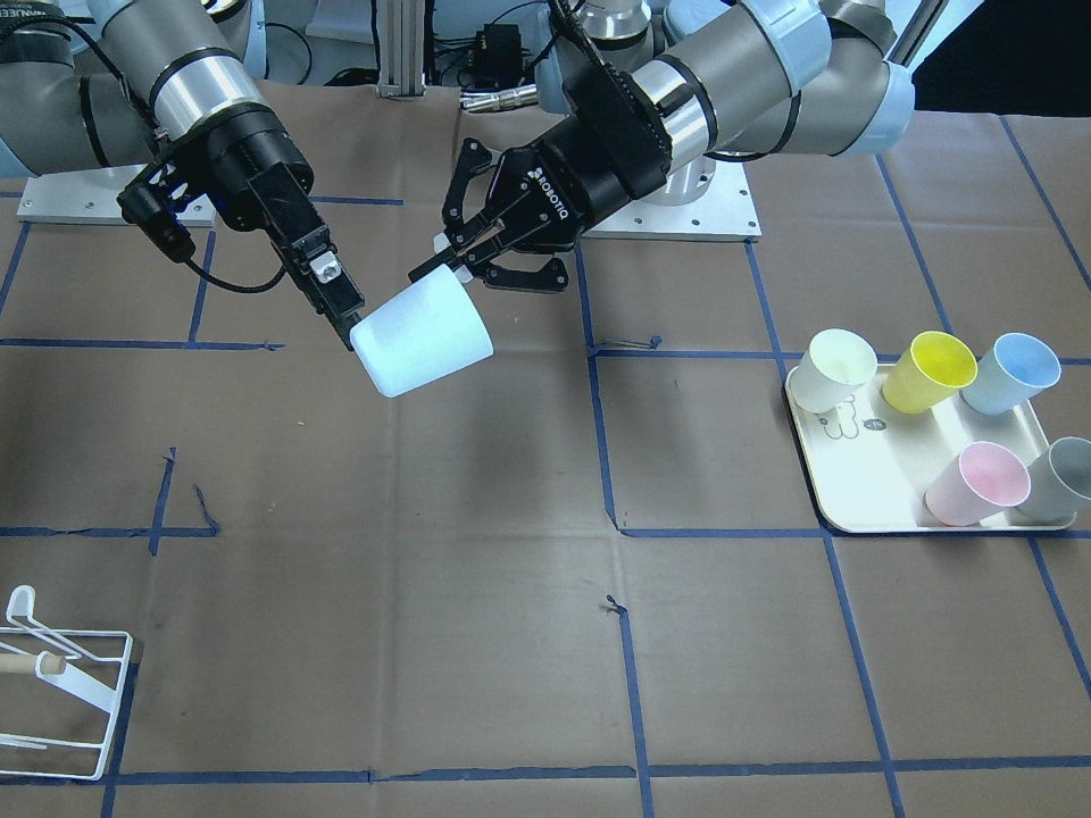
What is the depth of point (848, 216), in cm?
111.6
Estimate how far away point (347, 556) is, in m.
0.835
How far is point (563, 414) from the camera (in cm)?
93.9
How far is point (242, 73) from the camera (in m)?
0.575
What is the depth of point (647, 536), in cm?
86.3
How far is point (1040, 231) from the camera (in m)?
1.130
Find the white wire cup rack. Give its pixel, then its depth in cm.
(16, 698), 74.9 cm
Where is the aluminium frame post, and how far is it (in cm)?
(401, 24), 109.2 cm
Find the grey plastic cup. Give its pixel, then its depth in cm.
(1071, 472), 87.8 cm
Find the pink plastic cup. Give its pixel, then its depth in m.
(985, 480), 0.873 m
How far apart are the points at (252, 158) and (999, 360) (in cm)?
87.2
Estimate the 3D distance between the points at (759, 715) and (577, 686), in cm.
17.9
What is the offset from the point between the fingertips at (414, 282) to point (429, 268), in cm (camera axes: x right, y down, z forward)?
1.1, -0.9, -0.6
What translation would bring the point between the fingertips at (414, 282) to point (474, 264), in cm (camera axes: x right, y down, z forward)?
4.3, -1.1, -1.1
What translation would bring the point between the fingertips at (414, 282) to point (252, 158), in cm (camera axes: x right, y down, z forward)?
-11.0, -8.1, -2.5
